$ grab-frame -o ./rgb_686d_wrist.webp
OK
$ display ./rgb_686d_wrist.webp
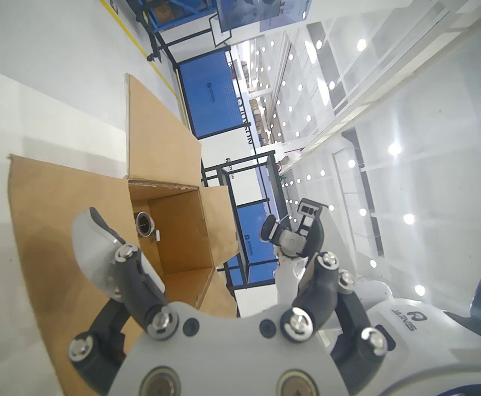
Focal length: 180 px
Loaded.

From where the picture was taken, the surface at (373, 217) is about 4.4 meters away.
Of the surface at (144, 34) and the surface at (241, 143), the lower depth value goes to the surface at (144, 34).
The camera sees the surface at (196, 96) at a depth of 3.2 meters.
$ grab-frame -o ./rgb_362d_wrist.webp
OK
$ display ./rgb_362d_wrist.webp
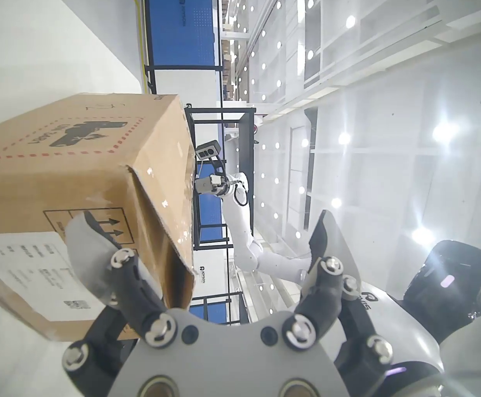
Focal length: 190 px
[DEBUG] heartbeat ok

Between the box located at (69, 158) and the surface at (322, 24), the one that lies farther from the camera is the surface at (322, 24).
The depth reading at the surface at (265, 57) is 5.2 meters.
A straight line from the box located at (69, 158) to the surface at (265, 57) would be 6.5 meters long.
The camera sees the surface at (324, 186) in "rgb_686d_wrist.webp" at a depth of 5.4 meters.
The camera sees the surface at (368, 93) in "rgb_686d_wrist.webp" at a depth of 3.5 meters.
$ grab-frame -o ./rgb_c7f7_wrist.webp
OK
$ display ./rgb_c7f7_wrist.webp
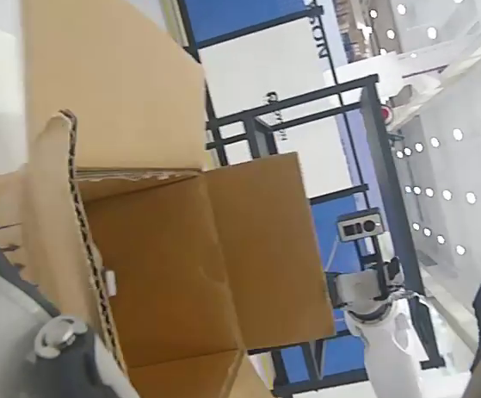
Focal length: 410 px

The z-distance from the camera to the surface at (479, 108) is 5.2 meters.
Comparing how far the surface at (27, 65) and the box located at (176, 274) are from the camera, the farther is the box located at (176, 274).
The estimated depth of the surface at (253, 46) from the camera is 3.2 meters.
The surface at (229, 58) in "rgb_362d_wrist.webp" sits 5.3 meters from the camera.
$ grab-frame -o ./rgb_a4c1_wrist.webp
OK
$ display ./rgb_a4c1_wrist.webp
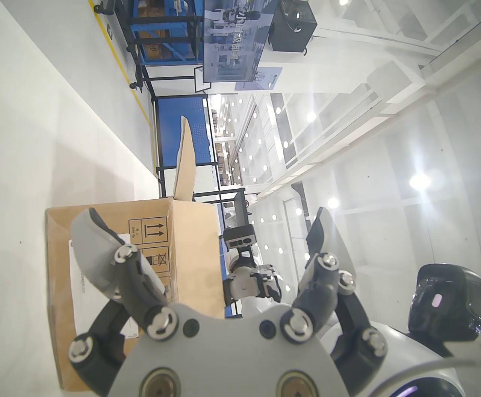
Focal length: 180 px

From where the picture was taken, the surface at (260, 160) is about 5.9 meters away.
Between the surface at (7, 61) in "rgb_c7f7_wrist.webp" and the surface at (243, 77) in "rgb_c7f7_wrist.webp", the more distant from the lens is the surface at (243, 77) in "rgb_c7f7_wrist.webp".
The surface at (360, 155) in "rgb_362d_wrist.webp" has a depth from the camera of 4.3 meters.
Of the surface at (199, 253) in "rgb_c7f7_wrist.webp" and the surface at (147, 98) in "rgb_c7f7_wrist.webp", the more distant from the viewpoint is the surface at (199, 253) in "rgb_c7f7_wrist.webp".
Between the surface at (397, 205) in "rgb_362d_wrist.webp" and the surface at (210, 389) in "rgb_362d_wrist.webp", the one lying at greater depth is the surface at (397, 205) in "rgb_362d_wrist.webp".
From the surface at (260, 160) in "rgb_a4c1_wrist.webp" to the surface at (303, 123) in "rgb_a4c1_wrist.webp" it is 1.7 meters.
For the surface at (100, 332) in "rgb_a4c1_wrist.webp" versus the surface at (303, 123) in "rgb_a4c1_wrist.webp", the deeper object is the surface at (303, 123) in "rgb_a4c1_wrist.webp".
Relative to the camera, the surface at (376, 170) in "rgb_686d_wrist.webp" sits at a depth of 4.1 meters.
